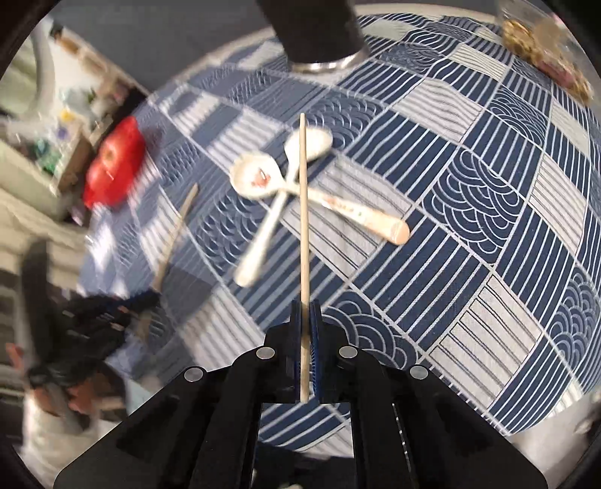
- Guess how far pixel x=199, y=246 is from the lens. [millimeters]
- approximately 222 mm
- Compared with pixel x=425, y=301, is pixel x=365, y=223 farther from the camera? True or false?
- true
- quick q: pixel x=296, y=425 under 79 mm from the cam? True or false?
- false
- distance from camera to pixel x=182, y=125, in millimeters?
- approximately 309 mm
